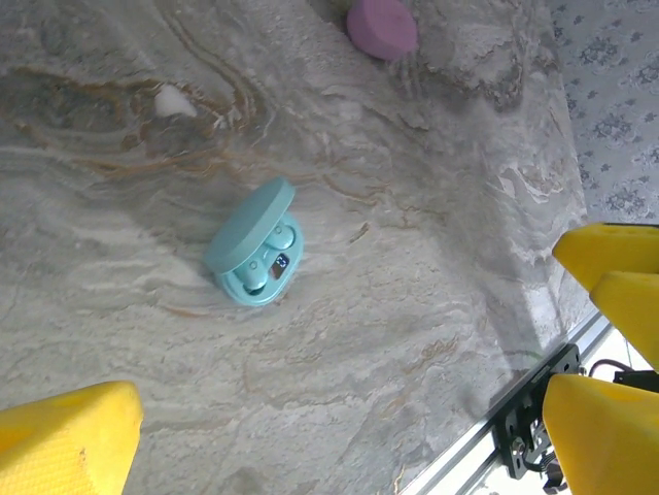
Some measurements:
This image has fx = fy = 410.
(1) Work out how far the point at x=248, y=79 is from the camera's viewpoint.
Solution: Approximately 24.9 cm
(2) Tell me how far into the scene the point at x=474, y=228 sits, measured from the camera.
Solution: Approximately 39.6 cm
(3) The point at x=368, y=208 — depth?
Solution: Approximately 30.5 cm
